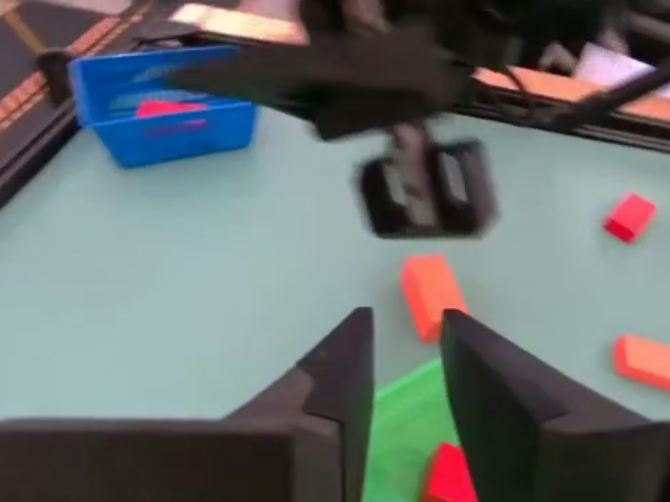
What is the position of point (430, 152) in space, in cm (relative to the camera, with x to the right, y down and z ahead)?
(4.0, -4.0, 18.4)

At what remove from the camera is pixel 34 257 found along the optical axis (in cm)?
35.6

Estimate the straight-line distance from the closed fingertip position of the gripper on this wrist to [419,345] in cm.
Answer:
23.4

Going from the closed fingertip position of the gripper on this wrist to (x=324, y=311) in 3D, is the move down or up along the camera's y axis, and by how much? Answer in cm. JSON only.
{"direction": "down", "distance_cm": 2.6}

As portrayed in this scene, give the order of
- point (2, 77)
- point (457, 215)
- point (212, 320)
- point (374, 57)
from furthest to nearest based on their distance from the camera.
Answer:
point (2, 77) > point (212, 320) > point (457, 215) > point (374, 57)

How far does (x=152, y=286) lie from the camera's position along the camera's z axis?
348 mm

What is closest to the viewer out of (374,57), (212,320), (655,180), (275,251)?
(374,57)

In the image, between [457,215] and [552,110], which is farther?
[552,110]

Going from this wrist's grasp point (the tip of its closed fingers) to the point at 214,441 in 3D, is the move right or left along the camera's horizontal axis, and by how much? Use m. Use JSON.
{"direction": "left", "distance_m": 0.027}

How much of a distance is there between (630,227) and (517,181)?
0.116 metres

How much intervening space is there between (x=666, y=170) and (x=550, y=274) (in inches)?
10.02

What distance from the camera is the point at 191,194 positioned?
415 millimetres

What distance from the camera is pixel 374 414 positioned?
0.266 metres

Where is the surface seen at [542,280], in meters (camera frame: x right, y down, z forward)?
(0.181, 0.026, 0.381)

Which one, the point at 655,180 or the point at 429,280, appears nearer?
the point at 429,280

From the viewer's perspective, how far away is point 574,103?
0.514m

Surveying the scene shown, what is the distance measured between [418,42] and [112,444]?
147 millimetres

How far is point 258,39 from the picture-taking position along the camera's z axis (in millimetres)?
594

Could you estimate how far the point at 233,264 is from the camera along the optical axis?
1.207ft

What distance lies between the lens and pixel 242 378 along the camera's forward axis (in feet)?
1.002

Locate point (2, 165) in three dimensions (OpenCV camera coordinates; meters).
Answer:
(-0.278, -0.072, 0.395)

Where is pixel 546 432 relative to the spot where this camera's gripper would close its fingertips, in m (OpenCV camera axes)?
(0.009, 0.003, -0.054)

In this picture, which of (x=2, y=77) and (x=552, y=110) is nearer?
(x=552, y=110)

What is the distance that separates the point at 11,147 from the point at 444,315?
452 mm

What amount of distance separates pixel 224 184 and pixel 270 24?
32.3 centimetres

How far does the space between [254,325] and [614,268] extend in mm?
325

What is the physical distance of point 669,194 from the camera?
0.473 m
